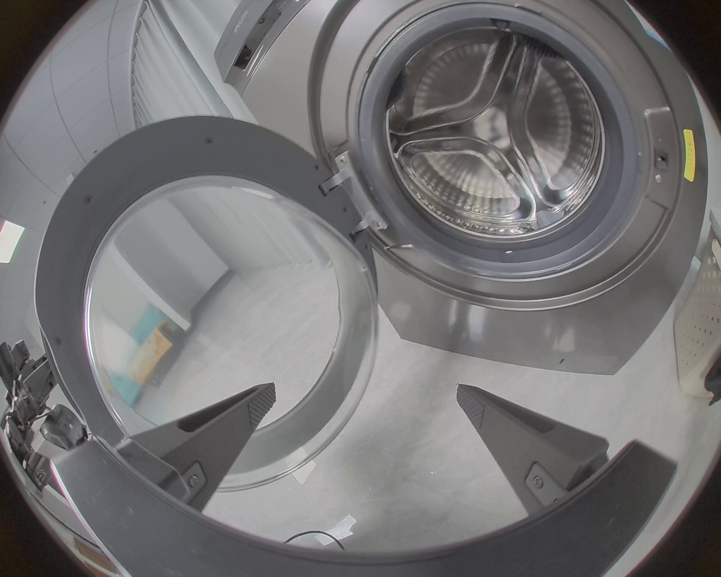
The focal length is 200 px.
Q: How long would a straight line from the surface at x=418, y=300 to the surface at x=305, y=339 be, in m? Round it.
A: 0.65
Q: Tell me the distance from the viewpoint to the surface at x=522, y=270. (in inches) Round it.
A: 8
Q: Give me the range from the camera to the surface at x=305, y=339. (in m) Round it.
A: 0.87
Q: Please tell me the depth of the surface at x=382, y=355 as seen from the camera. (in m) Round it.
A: 0.62
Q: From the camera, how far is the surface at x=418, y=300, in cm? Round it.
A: 39
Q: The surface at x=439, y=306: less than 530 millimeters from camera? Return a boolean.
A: True
